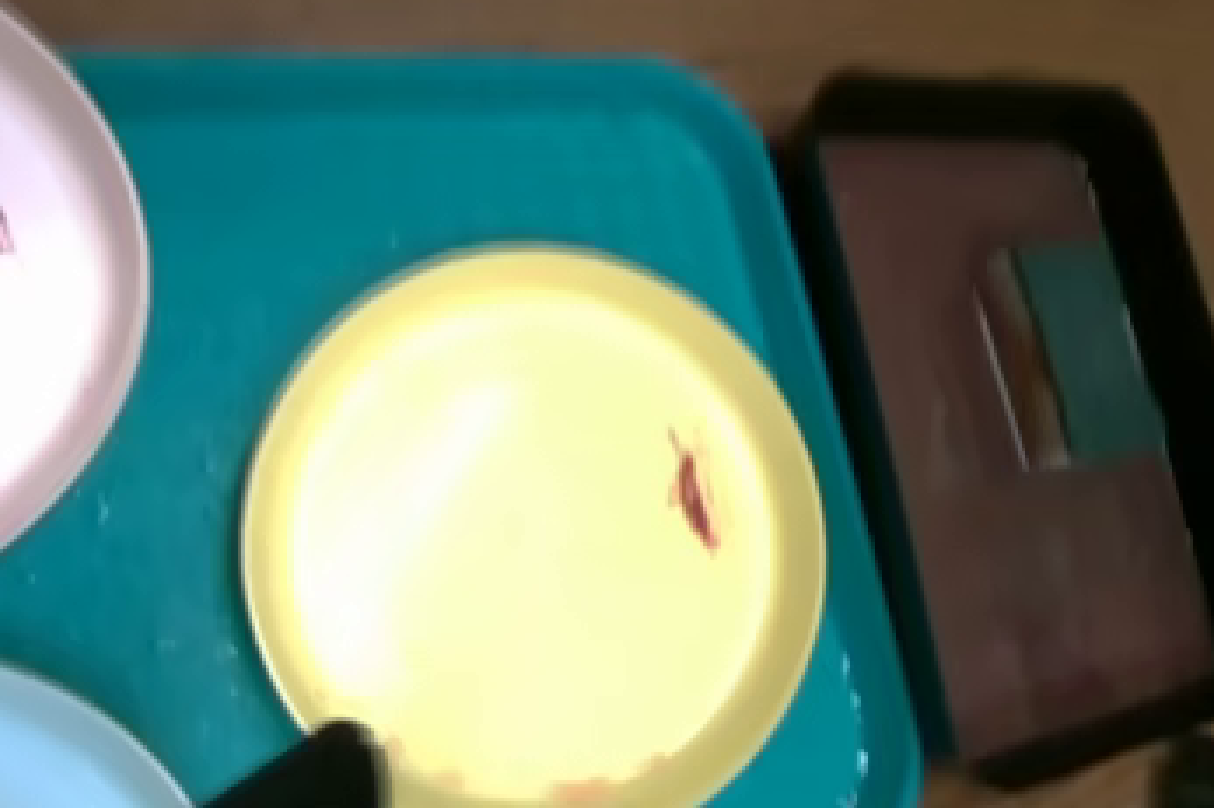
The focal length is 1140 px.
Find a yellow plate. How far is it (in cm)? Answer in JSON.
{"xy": [533, 547], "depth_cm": 36.7}
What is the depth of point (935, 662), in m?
0.39
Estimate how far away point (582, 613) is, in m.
0.37
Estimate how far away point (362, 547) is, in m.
0.34
